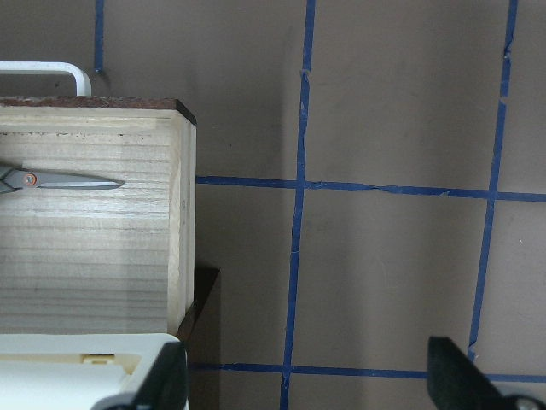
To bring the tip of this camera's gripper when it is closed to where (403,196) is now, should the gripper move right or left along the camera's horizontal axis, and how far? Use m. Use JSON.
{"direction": "right", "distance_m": 0.143}

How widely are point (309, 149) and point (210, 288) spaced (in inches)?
7.85

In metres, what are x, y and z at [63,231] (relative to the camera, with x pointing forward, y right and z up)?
(0.364, -0.199, -0.027)

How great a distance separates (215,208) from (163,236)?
12.5 centimetres

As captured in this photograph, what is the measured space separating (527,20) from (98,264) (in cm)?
54.6

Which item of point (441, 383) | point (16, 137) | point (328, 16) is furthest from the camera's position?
point (328, 16)

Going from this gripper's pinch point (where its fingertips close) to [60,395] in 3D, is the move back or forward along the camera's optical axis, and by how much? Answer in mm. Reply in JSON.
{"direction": "forward", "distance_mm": 70}

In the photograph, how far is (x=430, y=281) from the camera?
0.501 meters

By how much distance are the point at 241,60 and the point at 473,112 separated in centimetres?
28.6

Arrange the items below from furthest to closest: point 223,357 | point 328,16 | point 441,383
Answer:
point 223,357
point 328,16
point 441,383

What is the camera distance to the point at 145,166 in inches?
14.29

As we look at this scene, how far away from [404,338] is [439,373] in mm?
408

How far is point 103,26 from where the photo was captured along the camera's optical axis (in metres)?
0.456

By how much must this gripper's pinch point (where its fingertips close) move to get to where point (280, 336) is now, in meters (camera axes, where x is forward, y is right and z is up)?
(0.347, -0.008, -0.113)

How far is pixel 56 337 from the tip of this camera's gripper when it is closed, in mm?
205

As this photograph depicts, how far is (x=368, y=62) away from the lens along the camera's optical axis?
0.467 m

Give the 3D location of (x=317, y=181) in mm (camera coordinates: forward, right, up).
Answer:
(483, 48, 26)

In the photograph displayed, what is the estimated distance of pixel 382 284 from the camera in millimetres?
500

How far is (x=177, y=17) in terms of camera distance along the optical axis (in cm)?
45.6

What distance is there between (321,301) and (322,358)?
0.077 meters

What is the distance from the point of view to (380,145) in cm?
47.9

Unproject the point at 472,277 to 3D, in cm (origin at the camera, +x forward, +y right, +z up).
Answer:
(50.1, 24.7, -9.5)

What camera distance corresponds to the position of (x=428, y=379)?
0.477 feet

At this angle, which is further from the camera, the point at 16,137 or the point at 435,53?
the point at 435,53

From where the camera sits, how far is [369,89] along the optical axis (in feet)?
1.543

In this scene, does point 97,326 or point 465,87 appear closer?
point 97,326
